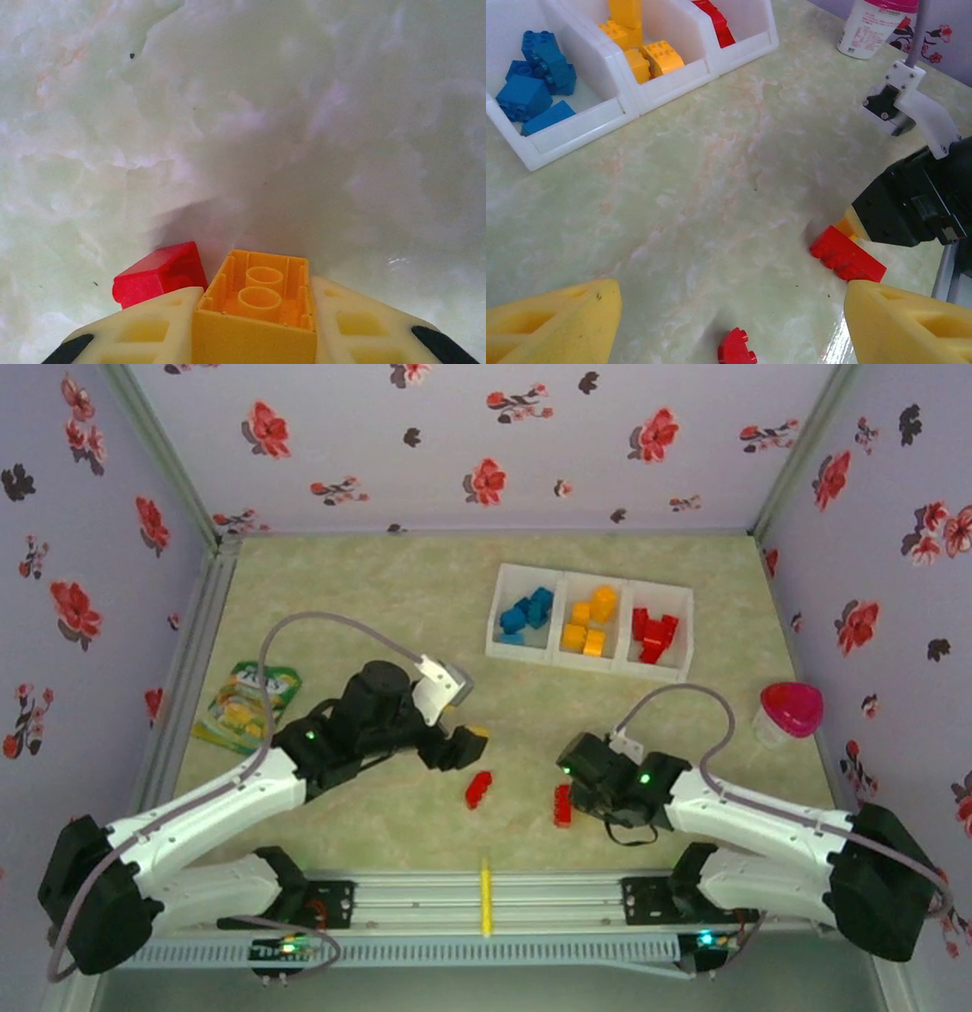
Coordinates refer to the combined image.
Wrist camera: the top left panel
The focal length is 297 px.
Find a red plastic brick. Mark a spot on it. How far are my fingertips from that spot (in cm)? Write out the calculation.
Where the fingertips would meet: pixel (250, 298), depth ~ 9.3 cm
Red plastic brick: pixel (161, 273), depth ~ 10.1 cm
Ahead = object depth - fingertip depth = 10.1 - 9.3 = 0.8 cm
Right of the fingertips ~ -3.1 cm
Down from the fingertips ~ -0.5 cm
Straight-line distance = sqrt(ahead**2 + right**2 + down**2) = sqrt(0.8**2 + (-3.1)**2 + (-0.5)**2) = 3.2 cm
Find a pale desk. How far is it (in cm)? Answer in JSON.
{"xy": [303, 114], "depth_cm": 11.0}
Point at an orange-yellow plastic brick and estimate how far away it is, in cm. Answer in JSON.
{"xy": [258, 294], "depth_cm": 8.5}
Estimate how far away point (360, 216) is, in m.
0.111
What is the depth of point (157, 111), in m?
0.124
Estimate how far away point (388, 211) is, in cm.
10.8
